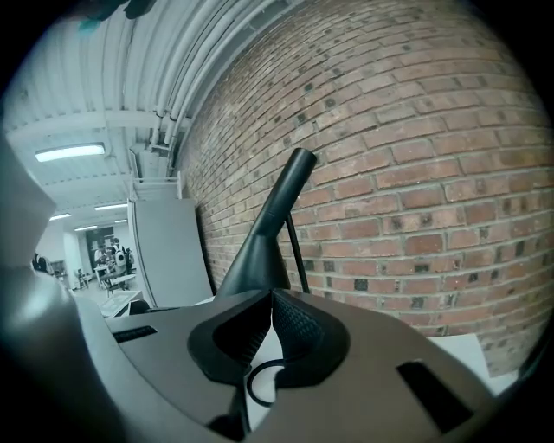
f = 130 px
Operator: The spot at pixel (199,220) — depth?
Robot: The camera is 1173 mm from the spot at pixel (199,220).
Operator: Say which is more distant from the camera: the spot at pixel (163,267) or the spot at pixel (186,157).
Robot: The spot at pixel (186,157) is farther.
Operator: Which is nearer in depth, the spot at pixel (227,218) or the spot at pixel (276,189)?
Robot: The spot at pixel (276,189).
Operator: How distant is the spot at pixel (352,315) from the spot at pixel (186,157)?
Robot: Close to 1999 mm.
